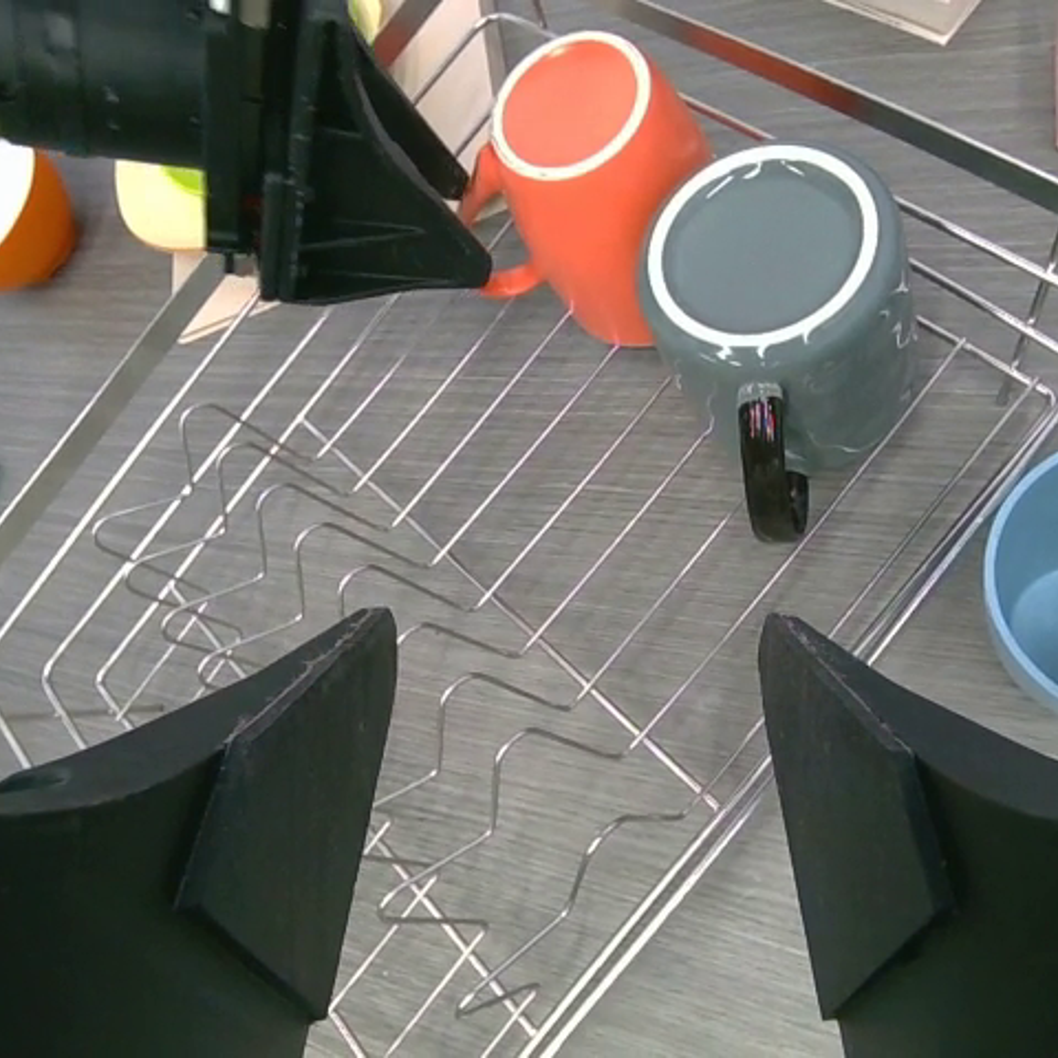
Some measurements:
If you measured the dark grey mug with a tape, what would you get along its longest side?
11.6 centimeters

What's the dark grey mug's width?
7.7 centimeters

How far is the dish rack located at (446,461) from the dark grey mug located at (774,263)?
20.8 centimeters

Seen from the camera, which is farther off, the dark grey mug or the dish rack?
The dish rack

